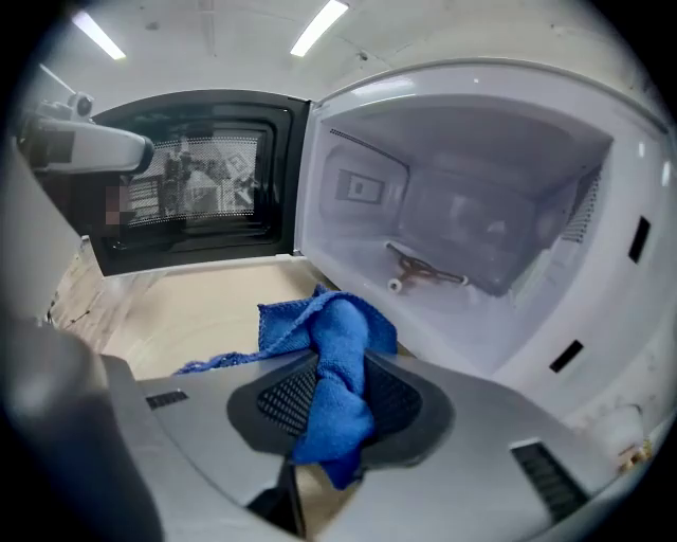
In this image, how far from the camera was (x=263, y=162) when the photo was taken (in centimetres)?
18.7

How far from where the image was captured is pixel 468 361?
0.10m

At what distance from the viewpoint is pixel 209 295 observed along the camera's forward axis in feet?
0.56

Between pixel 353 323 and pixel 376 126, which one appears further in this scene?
pixel 376 126

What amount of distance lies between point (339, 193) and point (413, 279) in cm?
20.5

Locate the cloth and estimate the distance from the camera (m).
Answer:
[335,355], 0.097 m

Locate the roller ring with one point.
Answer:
(422, 272)

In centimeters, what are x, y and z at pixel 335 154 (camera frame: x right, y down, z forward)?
(-0.7, -18.5, 21.7)

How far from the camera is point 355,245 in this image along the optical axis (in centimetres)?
28.9

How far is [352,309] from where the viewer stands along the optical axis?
10.4cm

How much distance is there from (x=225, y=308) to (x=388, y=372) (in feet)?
0.60

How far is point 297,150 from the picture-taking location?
187 mm

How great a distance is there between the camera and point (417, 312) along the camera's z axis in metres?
0.14

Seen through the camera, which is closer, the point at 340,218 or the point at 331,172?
the point at 331,172

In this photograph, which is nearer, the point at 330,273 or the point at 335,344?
the point at 335,344

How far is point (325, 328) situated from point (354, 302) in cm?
2.7

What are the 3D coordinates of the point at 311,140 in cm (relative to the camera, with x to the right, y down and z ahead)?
(-4.0, -18.3, 18.2)

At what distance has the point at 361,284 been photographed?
18.2cm

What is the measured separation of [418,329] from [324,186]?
232 mm
